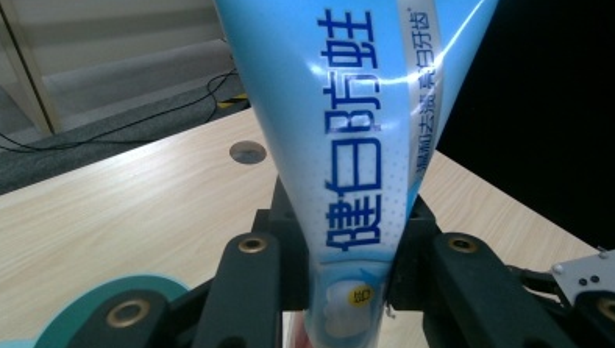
> Looking at this photo, what's the depth of the spot at [44, 78] in centimetres?
The camera is separated from the spot at [44, 78] by 133.5 cm.
> Which is farther from the spot the photo was taken from, the spot at [8, 334] or the spot at [351, 166]?
Between the spot at [8, 334] and the spot at [351, 166], the one lying at greater depth is the spot at [8, 334].
> Distance of the tube at [350, 130] from camera < 4 cm?
no
